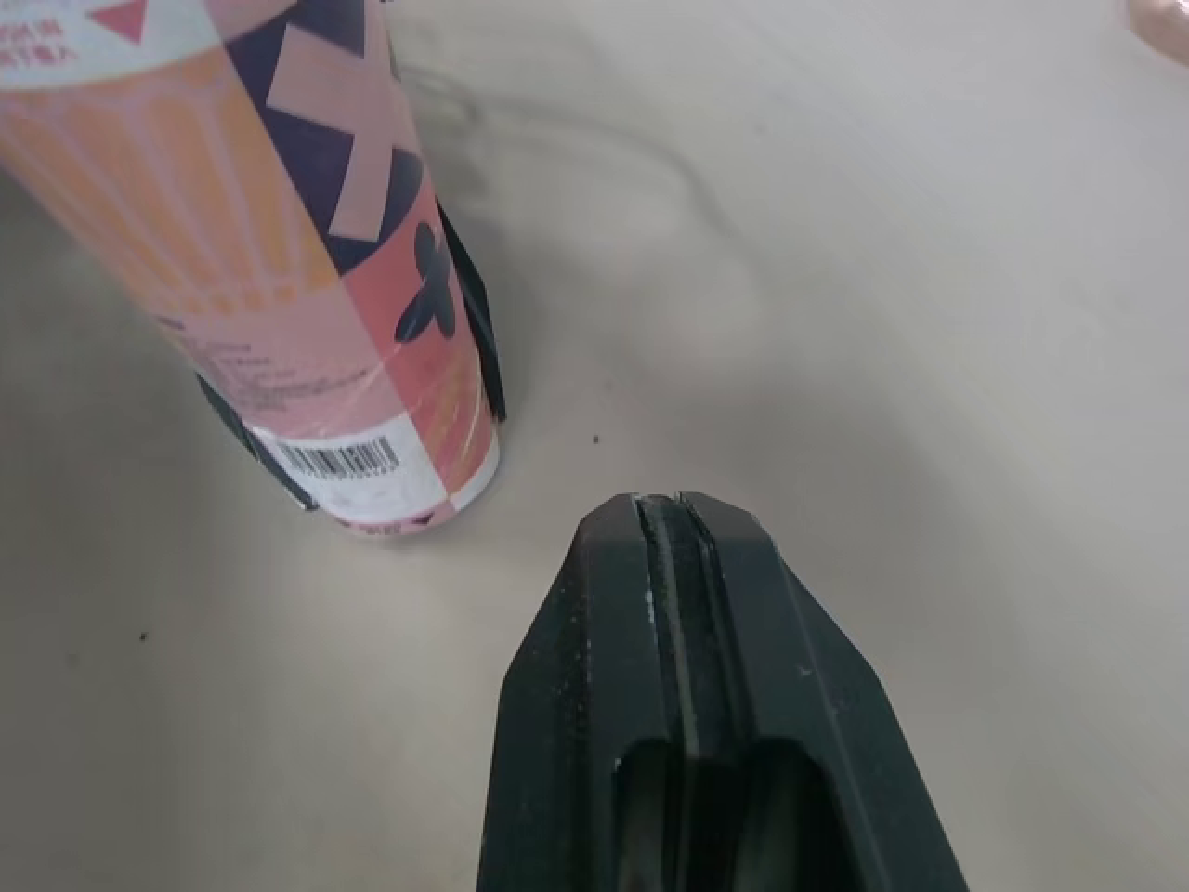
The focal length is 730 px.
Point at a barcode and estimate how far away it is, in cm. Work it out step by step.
Position in the image: (365, 459)
Opposite edges: (290, 463), (395, 456)
Apparent size = √((395 - 290)² + (463 - 456)²) = 105 px
True size ≈ 2.4 cm
Depth = focal length · true size / apparent size = 730 · 2.4 / 105 = 16.7 cm
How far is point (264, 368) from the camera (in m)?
0.135
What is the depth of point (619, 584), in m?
0.069
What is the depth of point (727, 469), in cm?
20.8
